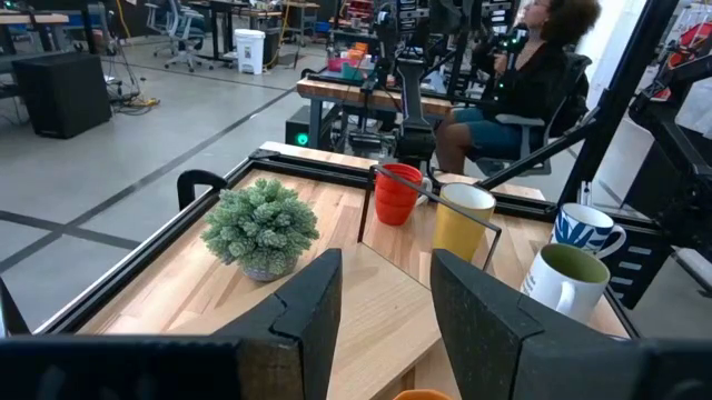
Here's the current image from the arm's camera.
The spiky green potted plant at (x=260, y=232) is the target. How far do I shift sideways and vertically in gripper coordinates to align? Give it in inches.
5.4 to the left, then 5.5 down
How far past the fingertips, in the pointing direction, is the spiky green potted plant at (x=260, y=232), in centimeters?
32.7
